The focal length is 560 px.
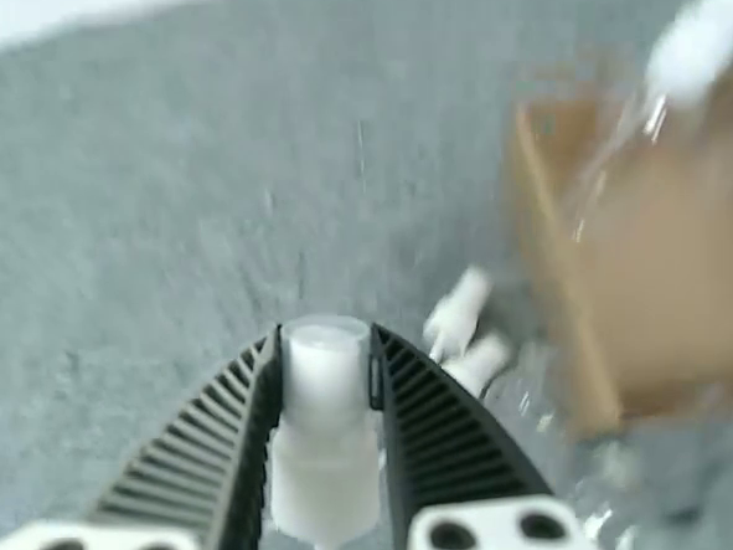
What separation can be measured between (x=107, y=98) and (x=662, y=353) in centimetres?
41.5

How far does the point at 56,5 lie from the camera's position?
0.48m

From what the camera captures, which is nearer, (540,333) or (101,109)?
(540,333)

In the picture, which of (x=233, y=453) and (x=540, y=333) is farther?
(x=540, y=333)

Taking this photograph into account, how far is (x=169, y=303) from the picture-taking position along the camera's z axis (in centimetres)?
35.0

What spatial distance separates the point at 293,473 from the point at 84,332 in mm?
271

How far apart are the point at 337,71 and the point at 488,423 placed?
37.3 cm

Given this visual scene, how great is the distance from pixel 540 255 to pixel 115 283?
26.4cm

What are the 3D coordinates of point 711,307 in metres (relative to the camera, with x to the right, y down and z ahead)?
(0.181, 0.017, 0.298)

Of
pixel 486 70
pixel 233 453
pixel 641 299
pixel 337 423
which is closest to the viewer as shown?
pixel 233 453

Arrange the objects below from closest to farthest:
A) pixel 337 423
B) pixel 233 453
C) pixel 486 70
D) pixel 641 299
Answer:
pixel 233 453 → pixel 337 423 → pixel 641 299 → pixel 486 70

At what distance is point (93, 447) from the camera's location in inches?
12.58

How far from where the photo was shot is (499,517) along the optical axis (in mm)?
76

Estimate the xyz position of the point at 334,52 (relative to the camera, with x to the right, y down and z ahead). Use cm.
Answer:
(-2.5, -17.0, 43.3)

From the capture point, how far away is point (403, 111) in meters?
0.41

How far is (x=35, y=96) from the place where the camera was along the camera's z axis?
0.44 meters

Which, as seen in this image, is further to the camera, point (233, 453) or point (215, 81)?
point (215, 81)

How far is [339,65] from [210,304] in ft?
0.69

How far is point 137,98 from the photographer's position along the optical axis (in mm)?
425

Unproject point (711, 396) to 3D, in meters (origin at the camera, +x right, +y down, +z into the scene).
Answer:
(0.169, 0.060, 0.277)

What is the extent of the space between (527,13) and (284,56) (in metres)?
0.19

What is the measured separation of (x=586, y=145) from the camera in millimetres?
344

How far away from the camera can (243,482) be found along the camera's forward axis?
0.09m
